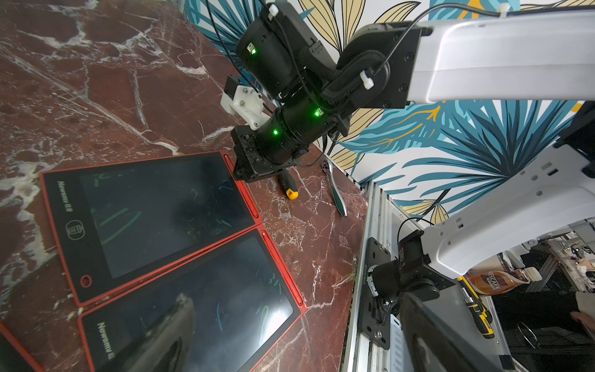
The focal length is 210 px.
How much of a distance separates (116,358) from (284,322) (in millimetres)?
270

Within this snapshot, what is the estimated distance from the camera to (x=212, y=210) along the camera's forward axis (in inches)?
12.32

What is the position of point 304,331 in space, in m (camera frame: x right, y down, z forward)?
(0.011, 0.202, 0.307)

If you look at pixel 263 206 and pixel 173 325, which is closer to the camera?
pixel 173 325

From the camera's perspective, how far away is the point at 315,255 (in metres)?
0.388

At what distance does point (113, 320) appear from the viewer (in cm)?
20.1

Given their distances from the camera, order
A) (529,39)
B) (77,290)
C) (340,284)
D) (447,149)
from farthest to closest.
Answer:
(447,149), (340,284), (77,290), (529,39)

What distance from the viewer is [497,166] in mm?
521

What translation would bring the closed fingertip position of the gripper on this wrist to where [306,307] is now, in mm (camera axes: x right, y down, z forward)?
(16, 129, 230)

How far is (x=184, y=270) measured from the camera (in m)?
0.255

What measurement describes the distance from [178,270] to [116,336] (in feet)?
0.236

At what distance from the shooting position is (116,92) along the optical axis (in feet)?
1.052

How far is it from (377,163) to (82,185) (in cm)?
62.9

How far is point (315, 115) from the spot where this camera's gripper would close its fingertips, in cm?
17.9

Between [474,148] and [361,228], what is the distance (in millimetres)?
337

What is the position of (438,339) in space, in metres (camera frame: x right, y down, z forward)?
(0.047, 0.049, 0.070)

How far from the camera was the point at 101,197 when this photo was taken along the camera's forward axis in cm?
24.3

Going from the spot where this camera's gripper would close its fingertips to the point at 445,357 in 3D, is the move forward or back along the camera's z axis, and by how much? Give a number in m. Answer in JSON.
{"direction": "back", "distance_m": 0.028}

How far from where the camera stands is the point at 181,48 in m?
0.454

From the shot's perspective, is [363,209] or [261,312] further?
[363,209]

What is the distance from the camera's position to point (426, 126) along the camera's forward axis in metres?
0.526

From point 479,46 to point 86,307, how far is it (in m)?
0.404

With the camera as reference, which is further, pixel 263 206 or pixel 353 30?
pixel 353 30

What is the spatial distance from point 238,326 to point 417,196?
60.4 cm

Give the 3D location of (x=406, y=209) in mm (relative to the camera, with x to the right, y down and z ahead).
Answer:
(360, 77, 687)

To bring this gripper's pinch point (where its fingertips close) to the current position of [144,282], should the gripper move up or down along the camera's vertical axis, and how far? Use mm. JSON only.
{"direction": "down", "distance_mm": 50}

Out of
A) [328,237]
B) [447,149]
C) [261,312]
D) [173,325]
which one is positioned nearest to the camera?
[173,325]
